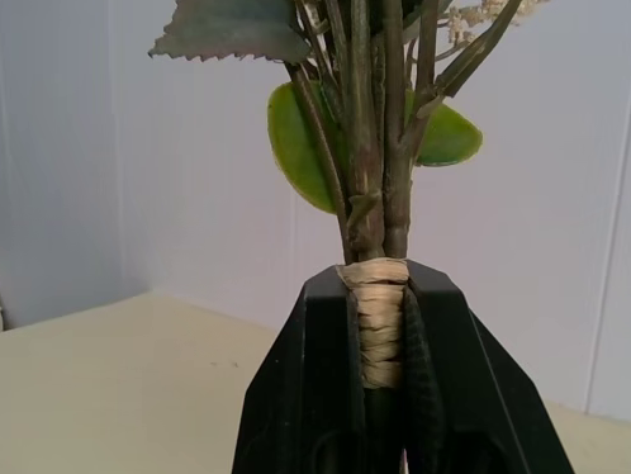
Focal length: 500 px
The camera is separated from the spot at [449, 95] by 99 mm.
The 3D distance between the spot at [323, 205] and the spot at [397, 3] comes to 40 mm.
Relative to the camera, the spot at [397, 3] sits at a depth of 91 mm.
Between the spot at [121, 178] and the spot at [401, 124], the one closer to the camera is the spot at [401, 124].
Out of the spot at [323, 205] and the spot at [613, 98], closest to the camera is the spot at [323, 205].
